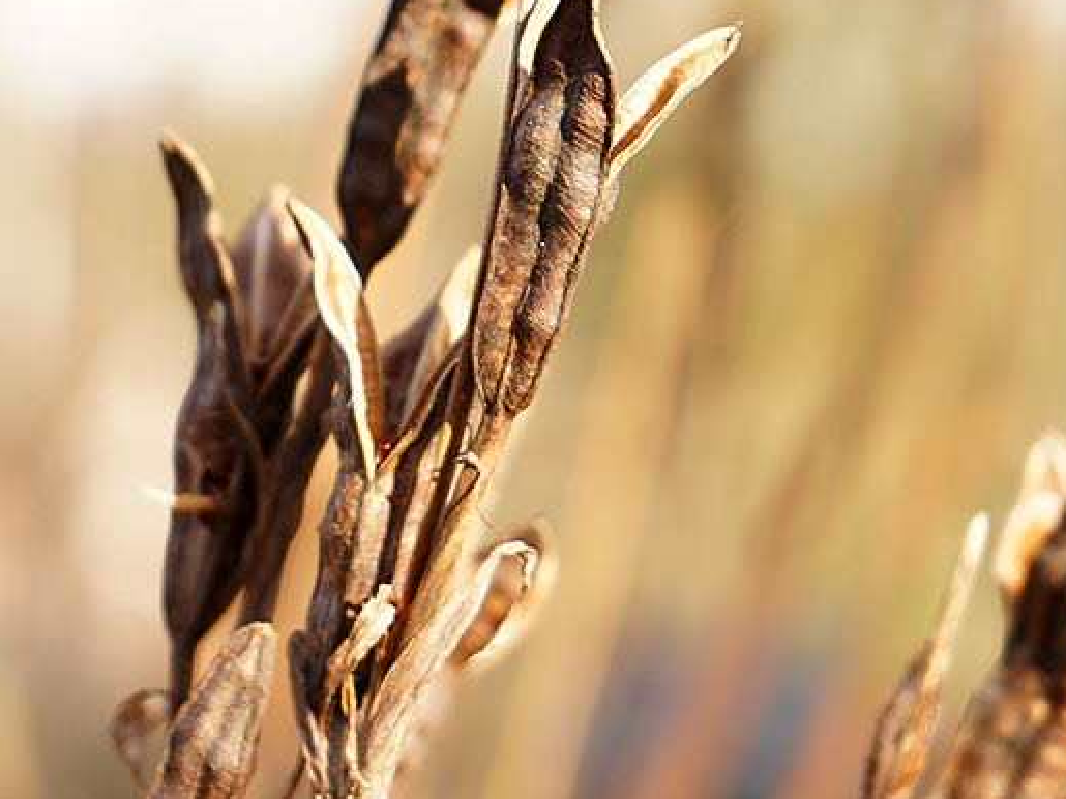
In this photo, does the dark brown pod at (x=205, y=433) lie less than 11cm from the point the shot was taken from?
No.
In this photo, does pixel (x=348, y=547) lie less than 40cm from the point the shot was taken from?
Yes.
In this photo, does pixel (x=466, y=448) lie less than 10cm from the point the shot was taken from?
No.
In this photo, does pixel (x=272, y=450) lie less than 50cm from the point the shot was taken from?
Yes.
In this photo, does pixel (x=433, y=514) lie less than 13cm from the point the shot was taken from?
No.
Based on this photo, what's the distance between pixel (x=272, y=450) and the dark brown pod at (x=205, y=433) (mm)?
Approx. 7mm.
